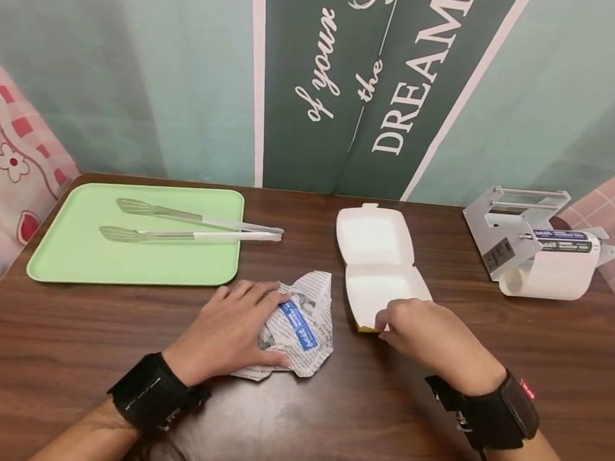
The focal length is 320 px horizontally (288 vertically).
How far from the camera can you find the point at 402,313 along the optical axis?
0.365 metres

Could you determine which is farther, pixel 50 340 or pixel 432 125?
pixel 432 125

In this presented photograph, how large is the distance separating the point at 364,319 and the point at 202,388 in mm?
223

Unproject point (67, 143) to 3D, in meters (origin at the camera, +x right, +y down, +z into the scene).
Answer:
(-0.421, -0.169, 0.552)

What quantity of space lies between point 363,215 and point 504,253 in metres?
0.241

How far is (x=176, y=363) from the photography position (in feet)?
1.059

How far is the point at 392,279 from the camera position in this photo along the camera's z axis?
50.6cm

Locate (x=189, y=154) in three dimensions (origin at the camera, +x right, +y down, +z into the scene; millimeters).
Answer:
(-216, -153, 581)

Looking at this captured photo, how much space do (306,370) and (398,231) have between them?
29.7 cm

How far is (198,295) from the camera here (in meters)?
0.475

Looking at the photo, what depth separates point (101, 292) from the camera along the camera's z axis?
46.1 centimetres

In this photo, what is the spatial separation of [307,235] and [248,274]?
0.139 m

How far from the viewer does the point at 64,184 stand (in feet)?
1.946

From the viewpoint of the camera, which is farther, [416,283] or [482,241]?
[482,241]

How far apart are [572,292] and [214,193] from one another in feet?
2.017

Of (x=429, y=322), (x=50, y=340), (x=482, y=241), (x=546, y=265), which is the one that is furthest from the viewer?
(x=482, y=241)

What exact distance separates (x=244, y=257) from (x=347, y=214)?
0.197 metres

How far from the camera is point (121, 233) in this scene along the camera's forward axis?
49.8 cm

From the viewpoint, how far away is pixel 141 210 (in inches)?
21.22

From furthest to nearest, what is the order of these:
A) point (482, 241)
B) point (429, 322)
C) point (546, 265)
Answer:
1. point (482, 241)
2. point (546, 265)
3. point (429, 322)

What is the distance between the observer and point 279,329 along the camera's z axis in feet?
1.377

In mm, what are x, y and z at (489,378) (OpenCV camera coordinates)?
(172, 155, 309)

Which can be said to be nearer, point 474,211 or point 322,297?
point 322,297
